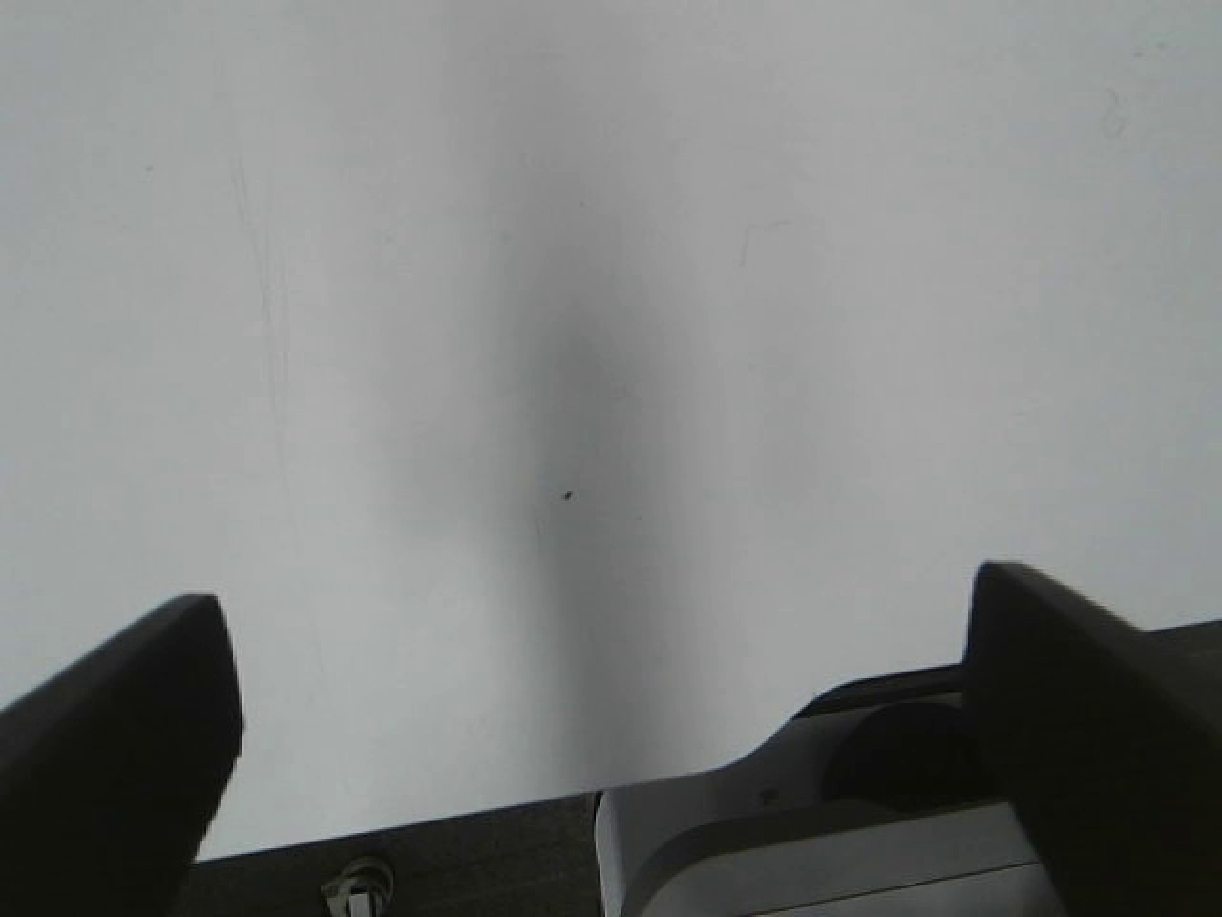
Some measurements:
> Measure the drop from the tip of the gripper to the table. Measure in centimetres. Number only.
23.3
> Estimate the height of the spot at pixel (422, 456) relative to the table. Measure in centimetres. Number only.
0.0
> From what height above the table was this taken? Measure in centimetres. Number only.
35.3
